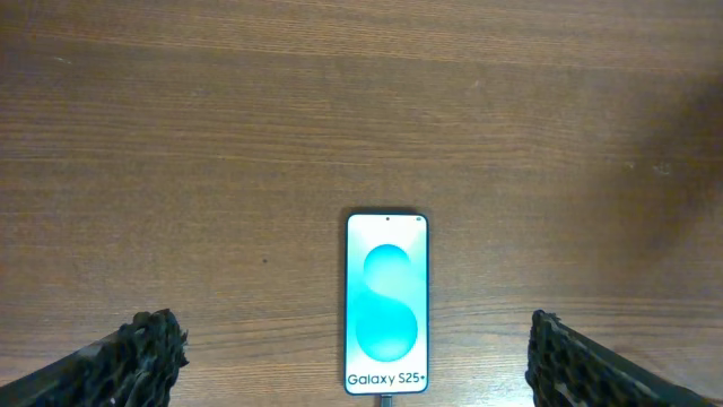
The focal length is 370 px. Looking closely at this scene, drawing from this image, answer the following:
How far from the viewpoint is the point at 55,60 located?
1.042 ft

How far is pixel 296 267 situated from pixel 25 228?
227 mm

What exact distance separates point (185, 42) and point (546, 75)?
1.165 ft

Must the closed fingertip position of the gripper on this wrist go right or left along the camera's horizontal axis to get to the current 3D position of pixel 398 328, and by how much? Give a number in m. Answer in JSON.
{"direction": "right", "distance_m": 0.033}

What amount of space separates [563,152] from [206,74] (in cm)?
35.5

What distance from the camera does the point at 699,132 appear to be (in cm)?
39.4

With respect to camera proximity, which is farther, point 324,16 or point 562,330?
point 324,16

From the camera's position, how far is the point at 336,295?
330 millimetres

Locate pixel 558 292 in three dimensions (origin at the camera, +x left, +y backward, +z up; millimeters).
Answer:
(-192, -357, -86)

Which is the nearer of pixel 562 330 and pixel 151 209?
pixel 562 330

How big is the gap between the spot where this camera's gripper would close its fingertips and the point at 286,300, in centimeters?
24.4

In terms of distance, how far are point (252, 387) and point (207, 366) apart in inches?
1.66

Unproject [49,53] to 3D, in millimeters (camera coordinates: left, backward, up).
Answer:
(274, -318, 132)

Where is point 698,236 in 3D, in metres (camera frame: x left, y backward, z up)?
(-0.354, -0.382, -0.034)

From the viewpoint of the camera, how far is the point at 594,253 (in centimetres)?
36.6

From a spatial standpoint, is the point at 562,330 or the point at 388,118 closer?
the point at 562,330

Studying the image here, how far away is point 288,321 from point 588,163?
0.334m

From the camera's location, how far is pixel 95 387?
0.065 meters

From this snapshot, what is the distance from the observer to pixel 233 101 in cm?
33.4

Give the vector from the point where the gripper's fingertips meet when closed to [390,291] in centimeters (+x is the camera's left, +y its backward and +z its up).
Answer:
(-2.6, -23.2, -4.3)

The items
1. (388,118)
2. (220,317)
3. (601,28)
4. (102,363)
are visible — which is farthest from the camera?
(601,28)

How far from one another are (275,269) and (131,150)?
16.3 cm

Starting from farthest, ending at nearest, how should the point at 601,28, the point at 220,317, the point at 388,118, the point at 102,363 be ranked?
1. the point at 601,28
2. the point at 388,118
3. the point at 220,317
4. the point at 102,363

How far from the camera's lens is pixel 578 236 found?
1.198 ft

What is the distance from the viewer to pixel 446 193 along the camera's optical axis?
0.352 m

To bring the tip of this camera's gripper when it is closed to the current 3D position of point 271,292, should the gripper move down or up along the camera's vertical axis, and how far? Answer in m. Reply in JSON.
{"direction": "down", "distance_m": 0.044}

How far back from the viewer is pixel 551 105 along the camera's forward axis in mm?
375
